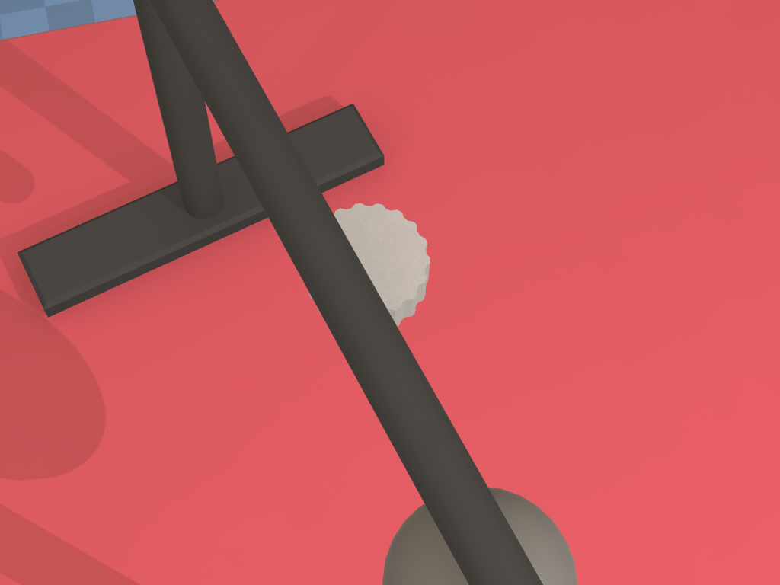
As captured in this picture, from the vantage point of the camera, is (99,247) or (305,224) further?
(99,247)

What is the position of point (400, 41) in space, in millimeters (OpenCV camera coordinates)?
(5, -116, 692)

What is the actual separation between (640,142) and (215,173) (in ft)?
0.636

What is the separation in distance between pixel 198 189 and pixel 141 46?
4.26 inches

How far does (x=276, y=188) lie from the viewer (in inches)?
17.00

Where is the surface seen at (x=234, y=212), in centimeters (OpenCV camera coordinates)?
(-6.6, -3.4, 64.3)

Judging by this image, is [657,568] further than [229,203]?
No

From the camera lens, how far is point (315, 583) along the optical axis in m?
0.591

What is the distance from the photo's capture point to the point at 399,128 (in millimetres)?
674

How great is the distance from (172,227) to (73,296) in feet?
0.167

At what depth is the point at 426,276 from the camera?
468 millimetres

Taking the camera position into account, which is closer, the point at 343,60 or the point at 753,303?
the point at 753,303

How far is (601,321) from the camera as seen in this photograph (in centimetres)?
63.8

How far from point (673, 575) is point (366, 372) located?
23.6cm

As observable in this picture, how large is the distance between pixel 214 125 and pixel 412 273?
0.241 m

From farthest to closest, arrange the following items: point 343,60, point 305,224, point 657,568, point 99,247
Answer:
point 343,60 > point 99,247 > point 657,568 > point 305,224

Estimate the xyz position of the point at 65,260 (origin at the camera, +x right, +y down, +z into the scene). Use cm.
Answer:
(-13.7, -1.4, 63.2)

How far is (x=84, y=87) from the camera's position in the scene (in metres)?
0.680

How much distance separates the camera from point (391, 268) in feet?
1.506

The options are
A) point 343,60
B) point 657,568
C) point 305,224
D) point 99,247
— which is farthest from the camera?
point 343,60

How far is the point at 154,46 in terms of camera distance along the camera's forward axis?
0.519 meters

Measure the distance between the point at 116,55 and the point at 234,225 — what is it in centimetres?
10.8

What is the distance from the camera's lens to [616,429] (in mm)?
619
